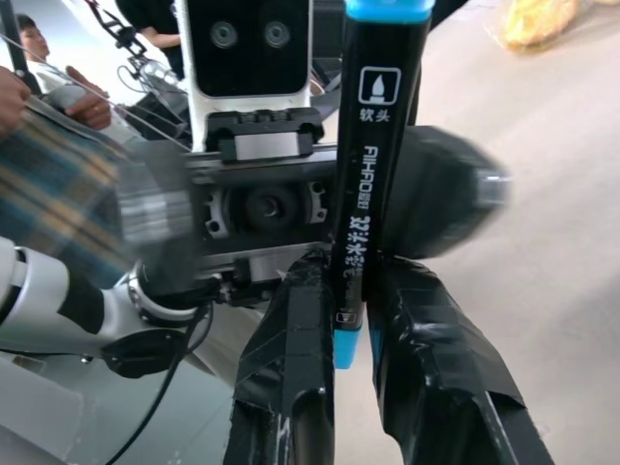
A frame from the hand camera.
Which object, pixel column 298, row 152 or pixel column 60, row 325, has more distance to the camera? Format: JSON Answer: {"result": "pixel column 60, row 325"}
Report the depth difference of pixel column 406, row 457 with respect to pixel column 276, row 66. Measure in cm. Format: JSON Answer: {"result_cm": -7}
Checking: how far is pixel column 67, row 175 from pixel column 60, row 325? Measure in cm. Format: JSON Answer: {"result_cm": 60}
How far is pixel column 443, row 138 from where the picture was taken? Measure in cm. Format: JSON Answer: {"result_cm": 8}
